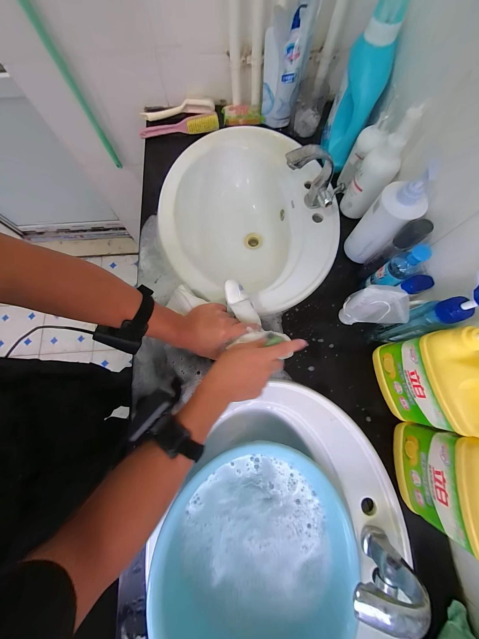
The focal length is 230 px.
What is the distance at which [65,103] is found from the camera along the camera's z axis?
75.8 cm

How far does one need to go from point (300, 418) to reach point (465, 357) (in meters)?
0.28

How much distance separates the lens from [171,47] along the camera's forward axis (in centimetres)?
58.5

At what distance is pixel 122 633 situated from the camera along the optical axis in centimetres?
38.7

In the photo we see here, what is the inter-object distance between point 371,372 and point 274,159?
597 mm

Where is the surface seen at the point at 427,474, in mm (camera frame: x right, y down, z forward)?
(292, 240, 354)

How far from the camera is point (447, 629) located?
0.37 metres

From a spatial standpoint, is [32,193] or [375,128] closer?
[375,128]

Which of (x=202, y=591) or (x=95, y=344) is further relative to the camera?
(x=95, y=344)

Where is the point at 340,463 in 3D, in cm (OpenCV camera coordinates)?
(19.4, 27.7, 43.9)

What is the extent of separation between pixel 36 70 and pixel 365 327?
1.20m

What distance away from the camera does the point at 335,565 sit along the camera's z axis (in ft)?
1.32

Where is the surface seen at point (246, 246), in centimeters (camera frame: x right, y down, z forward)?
(2.1, -23.3, 73.0)

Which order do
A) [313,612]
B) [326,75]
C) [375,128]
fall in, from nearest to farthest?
[313,612], [375,128], [326,75]

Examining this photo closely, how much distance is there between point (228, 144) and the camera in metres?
0.65

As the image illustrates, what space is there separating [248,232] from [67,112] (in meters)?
0.76

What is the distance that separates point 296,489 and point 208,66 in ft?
3.42

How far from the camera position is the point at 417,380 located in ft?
1.21

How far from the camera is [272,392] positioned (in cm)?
46.8

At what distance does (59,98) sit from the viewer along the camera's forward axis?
0.75 m

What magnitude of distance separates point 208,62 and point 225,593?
46.43 inches

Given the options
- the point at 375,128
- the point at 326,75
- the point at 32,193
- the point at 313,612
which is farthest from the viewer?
the point at 32,193

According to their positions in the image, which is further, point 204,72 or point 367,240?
point 204,72
